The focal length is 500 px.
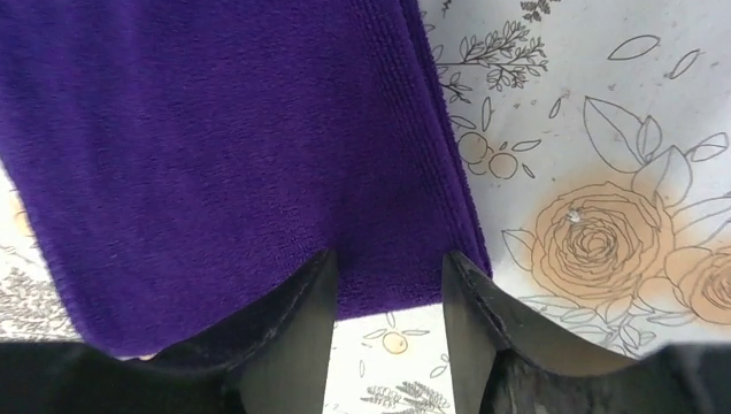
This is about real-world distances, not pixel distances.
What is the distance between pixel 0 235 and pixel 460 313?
0.197m

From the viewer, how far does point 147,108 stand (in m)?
0.162

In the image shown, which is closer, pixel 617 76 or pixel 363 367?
pixel 617 76

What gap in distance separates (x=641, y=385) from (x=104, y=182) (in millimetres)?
181

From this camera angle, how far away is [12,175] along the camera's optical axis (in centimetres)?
18.9

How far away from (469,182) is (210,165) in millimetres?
82

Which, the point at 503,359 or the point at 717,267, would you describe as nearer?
the point at 503,359

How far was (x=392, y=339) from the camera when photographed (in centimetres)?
17.9

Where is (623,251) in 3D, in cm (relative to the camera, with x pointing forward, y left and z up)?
(14.6, -7.8, -1.3)

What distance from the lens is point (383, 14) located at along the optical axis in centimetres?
13.3

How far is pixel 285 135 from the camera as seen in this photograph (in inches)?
6.02

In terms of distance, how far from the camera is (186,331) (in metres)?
0.189

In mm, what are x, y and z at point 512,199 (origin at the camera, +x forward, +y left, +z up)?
(149, -45, 2)

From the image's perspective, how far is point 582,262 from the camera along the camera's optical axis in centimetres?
15.1

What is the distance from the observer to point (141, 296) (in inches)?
7.49

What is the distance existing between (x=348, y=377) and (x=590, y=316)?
0.297 feet

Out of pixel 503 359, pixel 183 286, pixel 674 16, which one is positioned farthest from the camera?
pixel 183 286

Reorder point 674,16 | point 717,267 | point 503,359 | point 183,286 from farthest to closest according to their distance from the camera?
1. point 183,286
2. point 717,267
3. point 674,16
4. point 503,359

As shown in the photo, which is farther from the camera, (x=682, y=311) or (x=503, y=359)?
(x=682, y=311)

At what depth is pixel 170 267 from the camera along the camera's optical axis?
0.182 meters

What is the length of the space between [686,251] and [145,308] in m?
0.186

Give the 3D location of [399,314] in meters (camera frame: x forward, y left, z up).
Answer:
(0.175, -0.012, -0.038)

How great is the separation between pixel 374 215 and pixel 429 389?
0.074 meters
